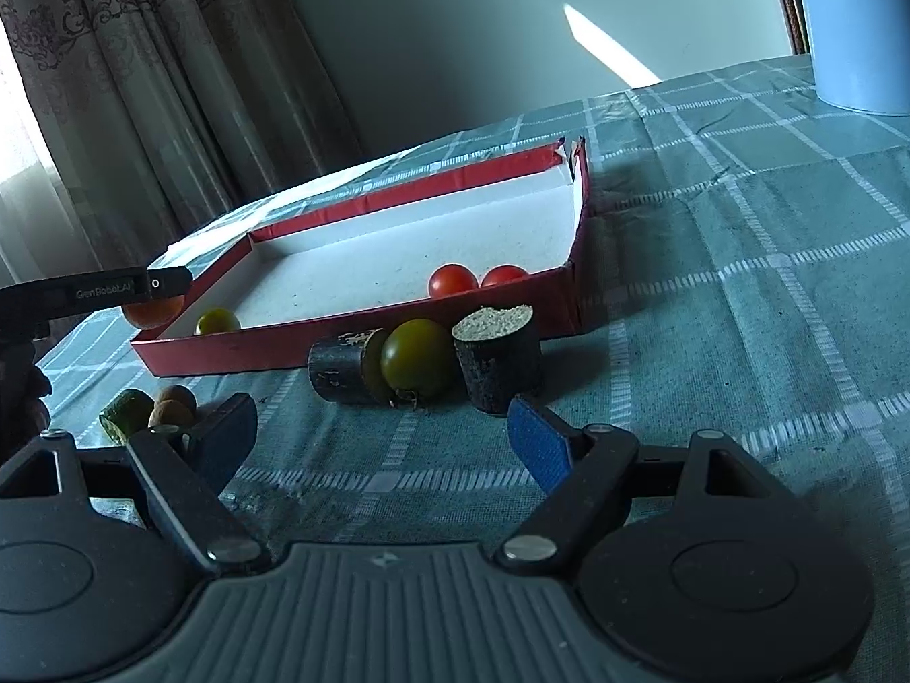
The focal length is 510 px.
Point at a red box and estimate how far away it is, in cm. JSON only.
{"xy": [311, 271], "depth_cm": 41.6}
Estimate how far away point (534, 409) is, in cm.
11.7
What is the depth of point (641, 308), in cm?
21.1
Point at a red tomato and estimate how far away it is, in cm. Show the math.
Location: (446, 277)
Edge pixels: (428, 284), (472, 274)
Size in pixels = sqrt((472 - 428)^2 + (284 - 274)^2) = 45 px
Actual size: about 2.5 cm
Distance from the camera = focal length * actual size / size in pixels = 510 * 2.5 / 45 = 28.3 cm
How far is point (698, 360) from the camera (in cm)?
16.7
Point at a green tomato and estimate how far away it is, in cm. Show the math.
Location: (420, 366)
Edge pixels: (409, 320), (426, 400)
Size in pixels = sqrt((426 - 409)^2 + (400 - 320)^2) = 82 px
Actual size: about 3.6 cm
Distance from the camera = focal length * actual size / size in pixels = 510 * 3.6 / 82 = 22.4 cm
